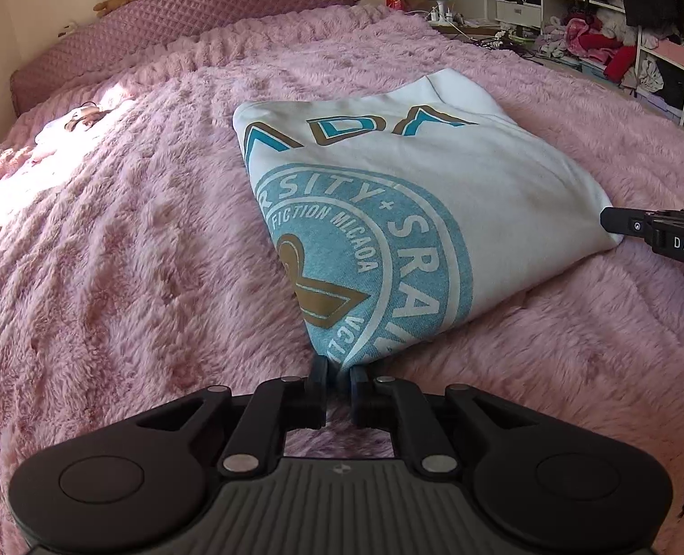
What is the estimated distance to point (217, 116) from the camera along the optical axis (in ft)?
1.52

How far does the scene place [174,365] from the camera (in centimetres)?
16.2

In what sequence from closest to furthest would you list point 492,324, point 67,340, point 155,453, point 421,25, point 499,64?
point 155,453
point 492,324
point 67,340
point 499,64
point 421,25

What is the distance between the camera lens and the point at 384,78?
43.6 centimetres

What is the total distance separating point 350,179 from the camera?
0.621ft

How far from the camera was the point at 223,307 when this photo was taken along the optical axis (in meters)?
0.18

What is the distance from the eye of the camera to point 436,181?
184 millimetres

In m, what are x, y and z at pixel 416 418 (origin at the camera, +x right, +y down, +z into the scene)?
(0.018, 0.035, 0.076)

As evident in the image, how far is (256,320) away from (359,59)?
70.7 centimetres

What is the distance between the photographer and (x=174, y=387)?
0.15 metres

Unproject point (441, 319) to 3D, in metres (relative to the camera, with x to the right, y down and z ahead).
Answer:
(0.042, 0.018, 0.139)

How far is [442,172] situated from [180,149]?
0.33 metres

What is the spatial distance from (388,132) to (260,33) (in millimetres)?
1390

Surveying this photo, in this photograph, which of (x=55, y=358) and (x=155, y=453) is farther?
(x=55, y=358)

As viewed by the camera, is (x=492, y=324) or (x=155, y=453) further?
(x=492, y=324)

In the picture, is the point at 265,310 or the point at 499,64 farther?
the point at 499,64

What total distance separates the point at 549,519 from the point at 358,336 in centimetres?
10.2

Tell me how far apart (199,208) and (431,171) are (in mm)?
189

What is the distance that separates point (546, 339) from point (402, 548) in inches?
5.15

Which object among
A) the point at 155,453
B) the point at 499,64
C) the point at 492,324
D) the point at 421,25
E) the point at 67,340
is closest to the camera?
the point at 155,453

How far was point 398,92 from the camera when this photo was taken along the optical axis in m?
0.34

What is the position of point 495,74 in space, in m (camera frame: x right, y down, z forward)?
(0.269, -0.359, 0.471)

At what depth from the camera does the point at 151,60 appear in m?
1.18
